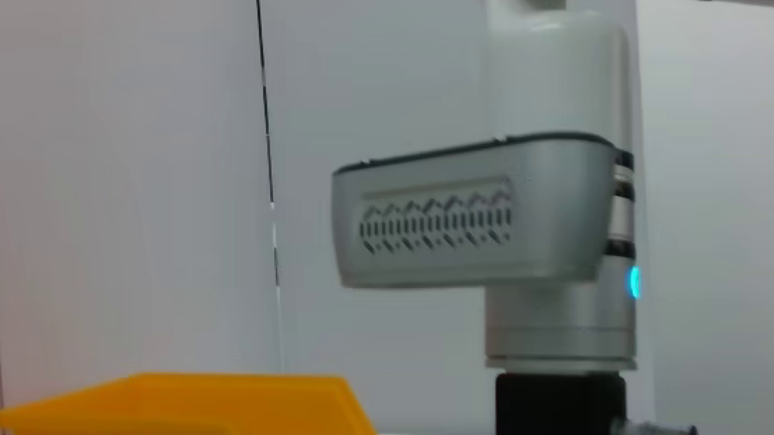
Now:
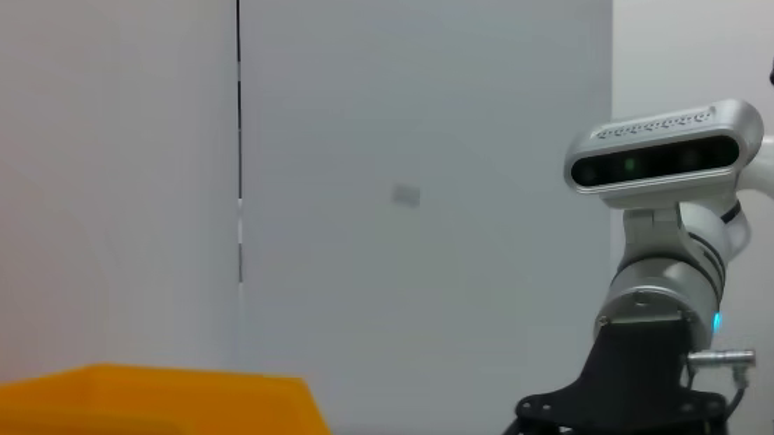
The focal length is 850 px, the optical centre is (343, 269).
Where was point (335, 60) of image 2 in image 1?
[358, 59]
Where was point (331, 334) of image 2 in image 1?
[370, 332]
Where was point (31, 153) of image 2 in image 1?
[67, 170]
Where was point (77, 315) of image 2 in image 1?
[120, 326]
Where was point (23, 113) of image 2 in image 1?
[56, 132]
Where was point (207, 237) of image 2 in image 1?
[243, 242]
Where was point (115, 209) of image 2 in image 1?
[151, 219]
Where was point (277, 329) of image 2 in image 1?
[317, 329]
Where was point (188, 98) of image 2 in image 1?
[216, 106]
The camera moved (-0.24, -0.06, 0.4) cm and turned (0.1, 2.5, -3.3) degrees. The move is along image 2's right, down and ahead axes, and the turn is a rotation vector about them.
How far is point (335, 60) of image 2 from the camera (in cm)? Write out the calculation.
Same point in image 1: (358, 59)
Lens distortion: small
With the camera's turn undone = (358, 59) rotated by (-0.1, -2.5, 3.3) degrees = (333, 61)
Shift in x = 333 − 335 = -2 px, too small to triangulate
Depth ≈ 91.4 cm
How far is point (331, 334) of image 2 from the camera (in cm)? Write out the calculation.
Same point in image 1: (370, 332)
Lens distortion: small
With the camera's turn undone = (370, 332) rotated by (-0.1, -2.5, 3.3) degrees = (329, 334)
Shift in x = 329 − 331 = -2 px, too small to triangulate
Depth ≈ 91.9 cm
